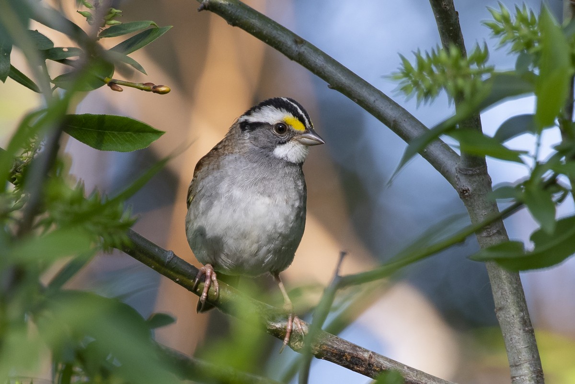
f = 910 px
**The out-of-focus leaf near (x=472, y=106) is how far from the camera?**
33.8 centimeters.

